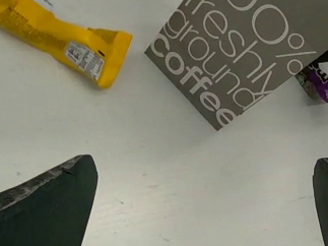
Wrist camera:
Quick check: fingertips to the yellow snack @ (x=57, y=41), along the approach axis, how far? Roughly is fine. ~22 cm
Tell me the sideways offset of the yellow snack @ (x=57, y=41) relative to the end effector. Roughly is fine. Left: 15 cm
